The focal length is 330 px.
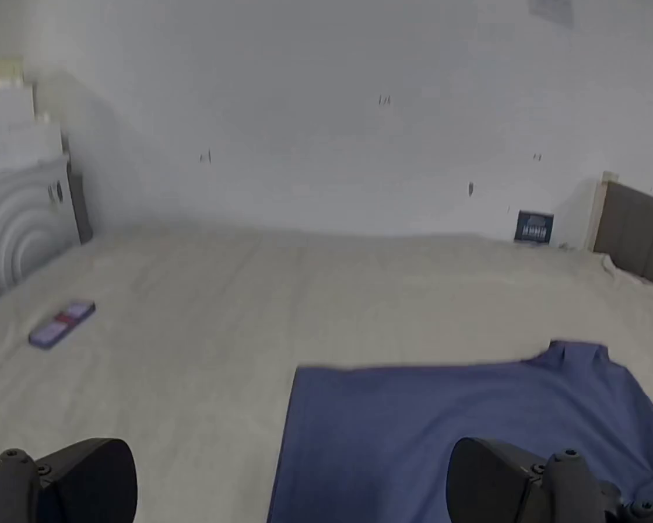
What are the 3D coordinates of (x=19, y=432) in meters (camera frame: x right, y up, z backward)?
(-0.443, -0.245, -0.291)

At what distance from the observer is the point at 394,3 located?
2.983 ft

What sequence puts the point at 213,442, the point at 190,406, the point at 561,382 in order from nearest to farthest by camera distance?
the point at 213,442 < the point at 190,406 < the point at 561,382

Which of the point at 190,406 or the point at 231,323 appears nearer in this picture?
the point at 190,406

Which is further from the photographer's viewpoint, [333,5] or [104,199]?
[104,199]

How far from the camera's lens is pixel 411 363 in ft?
1.696

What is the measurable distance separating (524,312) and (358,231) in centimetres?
69.3

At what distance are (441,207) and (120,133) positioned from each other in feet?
4.252

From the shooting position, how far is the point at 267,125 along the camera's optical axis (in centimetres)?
110.0

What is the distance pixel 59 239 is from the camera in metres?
1.011

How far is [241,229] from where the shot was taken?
124.6 cm

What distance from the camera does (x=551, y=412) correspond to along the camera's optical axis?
15.71 inches

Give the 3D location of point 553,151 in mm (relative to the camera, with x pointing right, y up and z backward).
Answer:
(893, 439, -1070)

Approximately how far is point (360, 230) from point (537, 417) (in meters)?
0.921

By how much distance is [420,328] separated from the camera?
60.8 centimetres

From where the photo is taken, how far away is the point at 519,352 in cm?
53.7

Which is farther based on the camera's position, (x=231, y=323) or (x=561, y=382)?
(x=231, y=323)

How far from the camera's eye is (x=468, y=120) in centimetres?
105.9

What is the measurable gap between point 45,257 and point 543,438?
1.498 m

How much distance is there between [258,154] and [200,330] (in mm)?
766

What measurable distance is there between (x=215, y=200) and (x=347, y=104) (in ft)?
1.976

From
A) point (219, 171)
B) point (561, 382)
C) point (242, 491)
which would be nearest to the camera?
point (242, 491)

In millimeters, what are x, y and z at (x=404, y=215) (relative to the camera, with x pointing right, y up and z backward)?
(291, 172, -1201)
